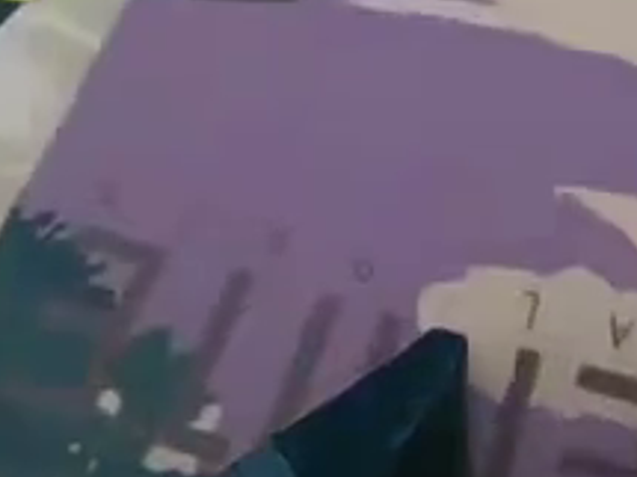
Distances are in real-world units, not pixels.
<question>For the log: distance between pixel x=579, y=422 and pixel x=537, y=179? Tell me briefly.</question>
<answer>That's roughly 1.2 inches.</answer>
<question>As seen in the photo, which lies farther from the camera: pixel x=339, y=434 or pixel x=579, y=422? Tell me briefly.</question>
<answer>I think pixel x=579, y=422.</answer>
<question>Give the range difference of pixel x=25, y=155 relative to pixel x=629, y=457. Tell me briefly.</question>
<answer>My estimate is 1.5 inches.</answer>
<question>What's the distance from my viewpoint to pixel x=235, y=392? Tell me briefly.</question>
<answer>That's 4.5 inches.</answer>
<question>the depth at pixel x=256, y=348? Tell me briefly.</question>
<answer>4.6 inches or so.</answer>
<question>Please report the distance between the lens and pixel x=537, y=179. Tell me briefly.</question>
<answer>Estimated at 4.7 inches.</answer>
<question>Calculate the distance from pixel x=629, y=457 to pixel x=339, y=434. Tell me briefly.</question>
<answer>Roughly 1.7 inches.</answer>
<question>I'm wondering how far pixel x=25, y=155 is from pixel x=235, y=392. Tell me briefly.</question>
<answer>Straight line: 2.0 inches.</answer>
